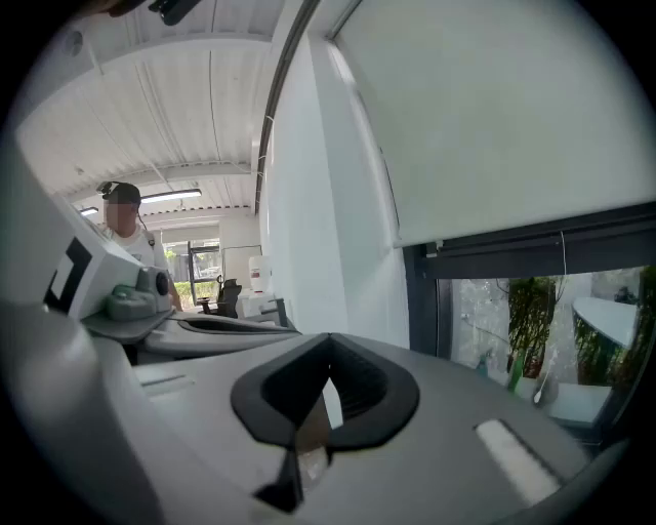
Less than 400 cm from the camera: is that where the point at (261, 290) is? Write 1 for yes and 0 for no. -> 1
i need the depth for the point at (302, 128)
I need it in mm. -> 494 mm
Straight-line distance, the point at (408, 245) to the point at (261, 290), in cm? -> 168.8 cm
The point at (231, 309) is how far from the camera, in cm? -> 261.5 cm
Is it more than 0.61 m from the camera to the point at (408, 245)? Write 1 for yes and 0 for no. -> 0
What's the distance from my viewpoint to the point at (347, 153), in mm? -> 386 mm
